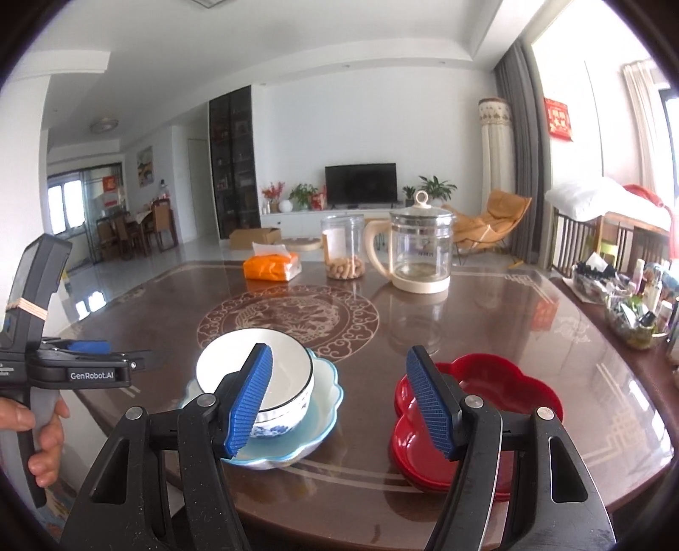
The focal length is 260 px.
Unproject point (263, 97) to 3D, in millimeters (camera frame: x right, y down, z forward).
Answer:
(-1000, -2544, 2886)

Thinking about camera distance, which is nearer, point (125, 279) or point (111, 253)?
point (125, 279)

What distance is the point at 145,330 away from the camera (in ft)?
1.522

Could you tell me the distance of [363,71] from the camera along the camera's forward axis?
249.8cm

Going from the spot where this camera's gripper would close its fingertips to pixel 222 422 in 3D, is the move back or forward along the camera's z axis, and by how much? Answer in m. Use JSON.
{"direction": "back", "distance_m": 0.060}

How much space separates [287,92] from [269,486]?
12.677 ft

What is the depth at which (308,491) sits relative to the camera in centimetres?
18.4

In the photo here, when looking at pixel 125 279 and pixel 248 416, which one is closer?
pixel 248 416

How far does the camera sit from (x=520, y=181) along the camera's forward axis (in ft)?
6.736

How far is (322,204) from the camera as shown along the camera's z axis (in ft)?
10.273

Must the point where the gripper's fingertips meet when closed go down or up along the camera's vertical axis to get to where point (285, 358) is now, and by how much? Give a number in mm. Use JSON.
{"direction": "down", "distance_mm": 46}

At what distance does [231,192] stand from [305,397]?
3.767 metres

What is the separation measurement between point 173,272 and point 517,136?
311.1 cm

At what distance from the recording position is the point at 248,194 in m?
3.348

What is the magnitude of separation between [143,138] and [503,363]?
5.993m

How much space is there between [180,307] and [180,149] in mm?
4700

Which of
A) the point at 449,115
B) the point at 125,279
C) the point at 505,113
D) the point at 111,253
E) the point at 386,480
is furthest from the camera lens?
the point at 111,253

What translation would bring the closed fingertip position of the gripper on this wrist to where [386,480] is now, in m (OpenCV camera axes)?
(0.046, 0.151, 0.061)

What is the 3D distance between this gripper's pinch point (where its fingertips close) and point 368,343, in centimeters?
29.4

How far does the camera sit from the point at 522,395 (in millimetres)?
211

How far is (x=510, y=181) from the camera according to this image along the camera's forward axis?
7.122ft

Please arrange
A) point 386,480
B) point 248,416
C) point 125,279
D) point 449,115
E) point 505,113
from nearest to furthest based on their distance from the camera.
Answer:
point 248,416 → point 386,480 → point 505,113 → point 449,115 → point 125,279

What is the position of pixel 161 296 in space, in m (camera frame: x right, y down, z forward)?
(-0.511, 0.046, 0.645)

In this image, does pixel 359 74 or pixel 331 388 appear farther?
pixel 359 74

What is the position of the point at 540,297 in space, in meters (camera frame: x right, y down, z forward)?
(0.493, 0.041, 0.488)

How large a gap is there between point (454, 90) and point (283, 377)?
345.7 cm

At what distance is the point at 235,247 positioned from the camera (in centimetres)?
324.0
